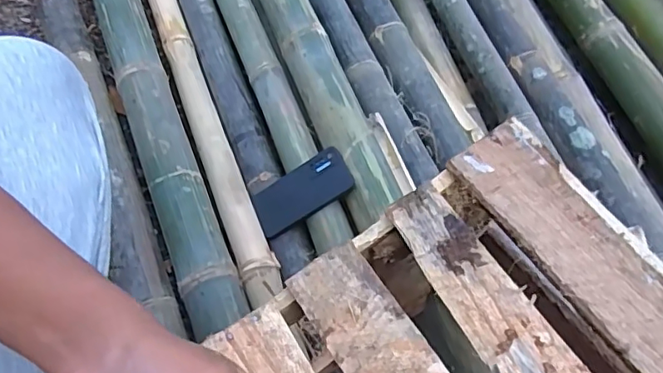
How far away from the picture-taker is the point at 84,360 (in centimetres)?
27.3

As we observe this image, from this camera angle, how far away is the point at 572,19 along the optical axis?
3.742 feet

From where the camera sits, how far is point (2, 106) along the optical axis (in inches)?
16.74

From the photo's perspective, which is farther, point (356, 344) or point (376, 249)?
point (376, 249)

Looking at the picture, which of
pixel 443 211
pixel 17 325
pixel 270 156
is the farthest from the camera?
pixel 270 156

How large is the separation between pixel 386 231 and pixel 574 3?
95.7 centimetres

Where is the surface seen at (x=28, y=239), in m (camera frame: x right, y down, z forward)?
(-0.181, 0.032, 0.318)

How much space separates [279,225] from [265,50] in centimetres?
31.5

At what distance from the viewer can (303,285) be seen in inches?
15.16

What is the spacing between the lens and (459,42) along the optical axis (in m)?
1.078

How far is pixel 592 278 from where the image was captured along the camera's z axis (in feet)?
1.212

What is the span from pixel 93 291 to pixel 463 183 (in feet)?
0.866

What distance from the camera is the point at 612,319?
0.355 m

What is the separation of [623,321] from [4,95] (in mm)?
482

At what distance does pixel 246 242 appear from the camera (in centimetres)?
78.6

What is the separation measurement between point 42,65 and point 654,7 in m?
1.150

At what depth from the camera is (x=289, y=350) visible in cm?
36.7

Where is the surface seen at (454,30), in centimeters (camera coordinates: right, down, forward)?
(24.2, -30.8, 109.1)

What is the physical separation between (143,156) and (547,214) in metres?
0.636

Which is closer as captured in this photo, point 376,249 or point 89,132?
point 376,249

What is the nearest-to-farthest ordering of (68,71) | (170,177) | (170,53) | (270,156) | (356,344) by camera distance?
1. (356,344)
2. (68,71)
3. (170,177)
4. (270,156)
5. (170,53)

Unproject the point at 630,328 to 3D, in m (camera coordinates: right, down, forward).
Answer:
(0.188, 0.089, 0.352)

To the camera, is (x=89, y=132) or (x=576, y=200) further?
(x=89, y=132)
